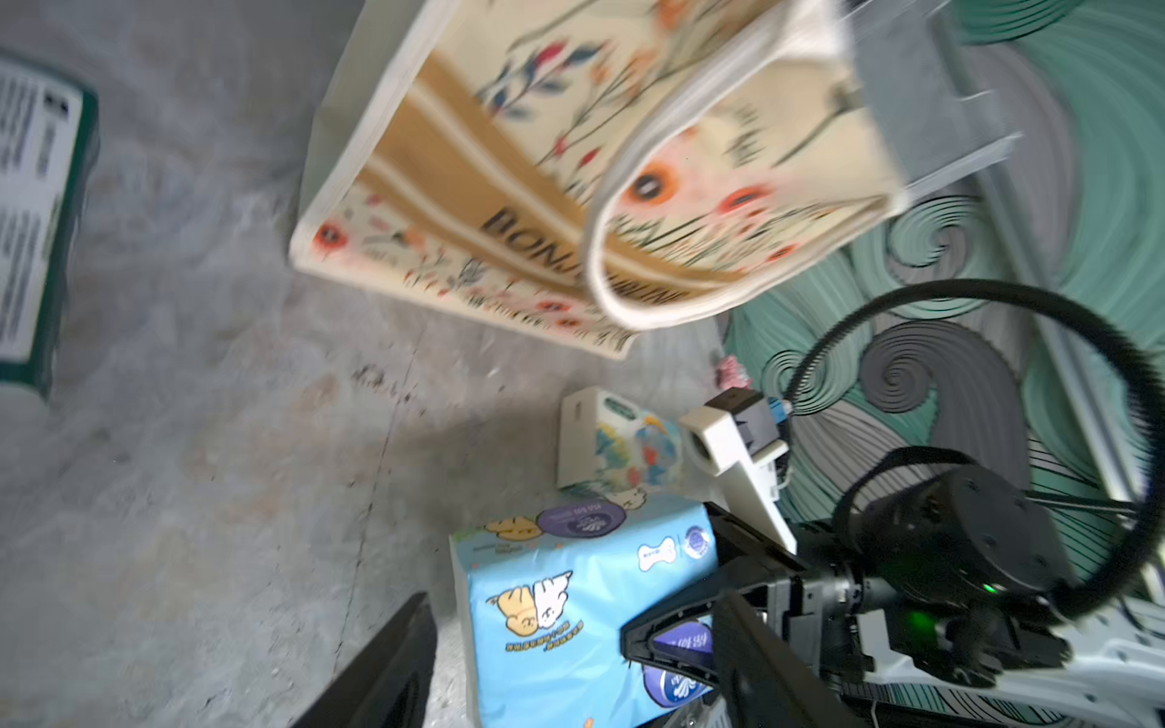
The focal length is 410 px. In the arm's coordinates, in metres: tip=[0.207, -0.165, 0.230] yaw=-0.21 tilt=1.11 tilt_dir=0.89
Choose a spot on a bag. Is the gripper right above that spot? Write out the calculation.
Bag: pixel (576, 170)
Where the gripper would land: (315, 593)
Offset right in the picture: about 0.033 m
Offset up in the picture: about 0.194 m
Picture right, in the arm's axes = (cos(yaw), sin(yaw)) = (cos(-0.21), sin(-0.21)) = (0.978, -0.208)
Picture up, in the arm's axes = (-sin(yaw), cos(yaw)) = (0.208, 0.978)
Move = offset right * picture right + offset up * picture up = 0.033 * (0.978, -0.208) + 0.194 * (0.208, 0.978) = (0.073, 0.183) m
Target = tip + move = (0.207, -0.165) + (0.073, 0.183) = (0.280, 0.018) m
Length of the move = sqrt(0.073^2 + 0.183^2) = 0.197 m
Lined up (within 0.02 m)? 0.197 >= 0.02, so no
